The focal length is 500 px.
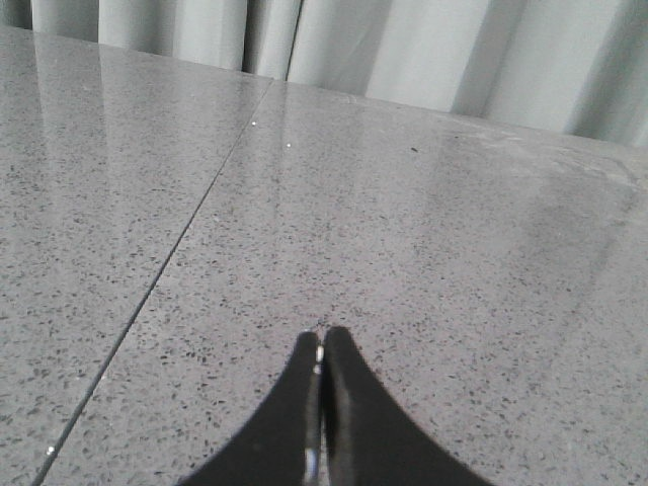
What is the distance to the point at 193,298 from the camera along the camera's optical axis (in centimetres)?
23.9

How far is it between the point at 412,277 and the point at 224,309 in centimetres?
11.4

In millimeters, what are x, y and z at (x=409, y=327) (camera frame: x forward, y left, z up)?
(249, -44, -48)

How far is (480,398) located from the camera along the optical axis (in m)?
0.22

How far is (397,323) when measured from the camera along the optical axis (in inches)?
9.87

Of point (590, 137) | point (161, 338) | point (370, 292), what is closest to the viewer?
point (161, 338)

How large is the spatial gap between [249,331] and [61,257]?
0.338 feet

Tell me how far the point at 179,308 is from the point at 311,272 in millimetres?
76

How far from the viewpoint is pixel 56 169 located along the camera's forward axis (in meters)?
0.33

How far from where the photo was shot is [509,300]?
0.29 metres

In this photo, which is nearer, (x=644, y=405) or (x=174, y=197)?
(x=644, y=405)

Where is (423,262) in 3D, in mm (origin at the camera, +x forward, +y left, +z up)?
(308, -64, -19)

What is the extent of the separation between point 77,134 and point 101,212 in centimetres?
12.6

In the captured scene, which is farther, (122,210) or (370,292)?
(122,210)

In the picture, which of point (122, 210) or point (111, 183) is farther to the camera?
point (111, 183)

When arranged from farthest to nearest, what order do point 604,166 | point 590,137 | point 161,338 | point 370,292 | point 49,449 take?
point 590,137, point 604,166, point 370,292, point 161,338, point 49,449

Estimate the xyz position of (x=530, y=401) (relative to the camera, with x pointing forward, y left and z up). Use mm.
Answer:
(220, -92, -75)

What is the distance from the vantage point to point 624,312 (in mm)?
301

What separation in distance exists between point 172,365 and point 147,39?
1.916 feet

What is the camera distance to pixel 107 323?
21.4 cm

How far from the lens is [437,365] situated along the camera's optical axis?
22.9 cm

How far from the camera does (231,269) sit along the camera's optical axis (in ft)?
0.87

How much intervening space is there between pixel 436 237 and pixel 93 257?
214 mm
